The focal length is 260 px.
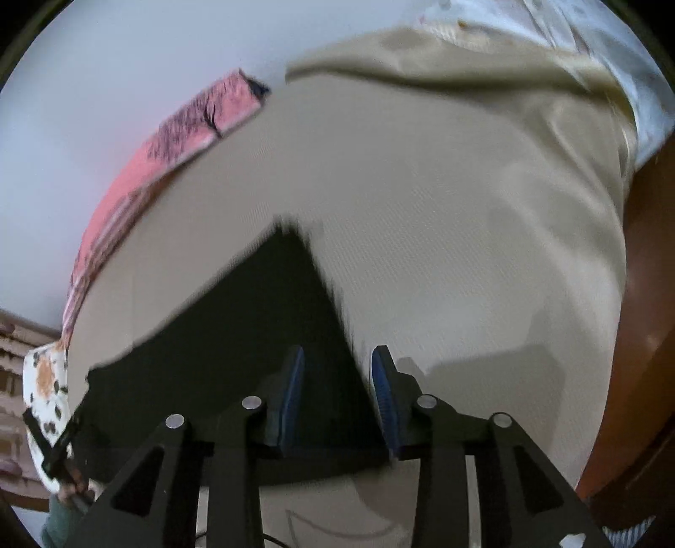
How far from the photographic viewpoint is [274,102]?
338 millimetres

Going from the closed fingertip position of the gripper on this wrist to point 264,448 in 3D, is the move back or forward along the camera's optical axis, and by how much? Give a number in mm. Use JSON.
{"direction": "back", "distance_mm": 63}

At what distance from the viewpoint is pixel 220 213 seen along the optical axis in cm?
29.7

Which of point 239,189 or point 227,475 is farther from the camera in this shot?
point 239,189

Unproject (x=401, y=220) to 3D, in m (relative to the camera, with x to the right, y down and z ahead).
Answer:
(0.054, -0.054, 0.204)

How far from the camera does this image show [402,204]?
8.19 inches

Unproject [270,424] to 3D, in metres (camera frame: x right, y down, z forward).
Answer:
(-0.021, 0.045, 0.074)

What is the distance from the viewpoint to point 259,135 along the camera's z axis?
1.053 ft

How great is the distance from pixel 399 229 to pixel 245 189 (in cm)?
19.9

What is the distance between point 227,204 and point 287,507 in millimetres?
337

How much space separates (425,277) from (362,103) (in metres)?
0.246

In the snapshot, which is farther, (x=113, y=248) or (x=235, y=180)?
(x=113, y=248)

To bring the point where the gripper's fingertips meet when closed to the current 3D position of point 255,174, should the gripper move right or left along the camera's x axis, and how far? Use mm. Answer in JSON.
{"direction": "left", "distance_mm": 101}

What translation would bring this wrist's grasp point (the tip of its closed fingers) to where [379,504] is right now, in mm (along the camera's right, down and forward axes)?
(31, 125, 10)

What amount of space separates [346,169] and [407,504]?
0.298m

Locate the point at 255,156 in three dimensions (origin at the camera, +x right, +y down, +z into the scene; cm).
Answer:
(-10.7, -17.4, 30.7)

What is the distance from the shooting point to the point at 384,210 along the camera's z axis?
212 millimetres

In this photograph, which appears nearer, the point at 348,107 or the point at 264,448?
the point at 264,448

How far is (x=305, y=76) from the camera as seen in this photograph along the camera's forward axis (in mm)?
328

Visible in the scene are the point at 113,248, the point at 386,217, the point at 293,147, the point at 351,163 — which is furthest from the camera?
the point at 113,248

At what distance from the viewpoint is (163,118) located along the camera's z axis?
14.96 inches

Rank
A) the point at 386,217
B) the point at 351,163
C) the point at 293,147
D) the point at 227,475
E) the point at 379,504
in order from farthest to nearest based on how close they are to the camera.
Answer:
1. the point at 293,147
2. the point at 351,163
3. the point at 386,217
4. the point at 379,504
5. the point at 227,475

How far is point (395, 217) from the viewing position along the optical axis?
0.206 meters

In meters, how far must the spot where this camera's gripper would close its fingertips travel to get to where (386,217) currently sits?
0.130

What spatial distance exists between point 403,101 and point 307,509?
431 mm

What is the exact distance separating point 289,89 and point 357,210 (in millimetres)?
298

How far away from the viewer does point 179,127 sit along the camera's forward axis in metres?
0.334
